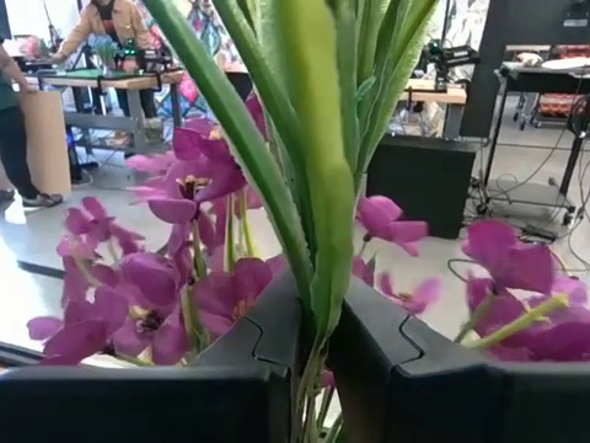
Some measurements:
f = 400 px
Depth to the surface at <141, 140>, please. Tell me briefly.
About 3.18 m from the camera.
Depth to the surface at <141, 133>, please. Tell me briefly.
About 3.17 m from the camera.
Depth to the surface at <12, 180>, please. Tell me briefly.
About 2.81 m from the camera.
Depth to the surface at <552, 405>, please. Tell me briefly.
About 0.04 m from the camera.
